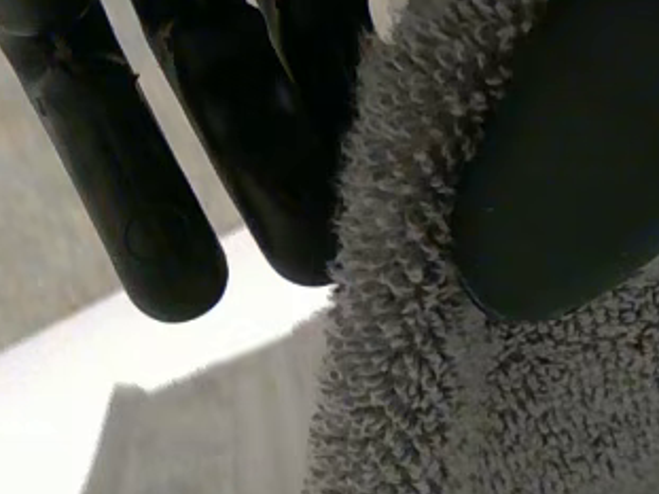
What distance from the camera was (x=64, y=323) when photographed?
26.81 inches

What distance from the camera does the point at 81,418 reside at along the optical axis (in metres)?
0.522

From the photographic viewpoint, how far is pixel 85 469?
46.9 centimetres

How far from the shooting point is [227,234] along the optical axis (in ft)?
2.313
